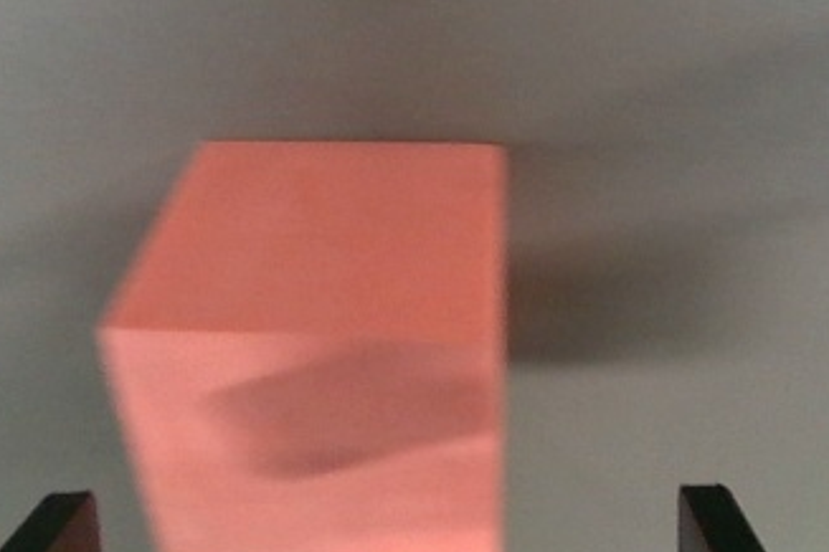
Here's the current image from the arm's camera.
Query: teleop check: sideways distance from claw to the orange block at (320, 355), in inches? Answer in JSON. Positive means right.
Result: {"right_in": -0.4}
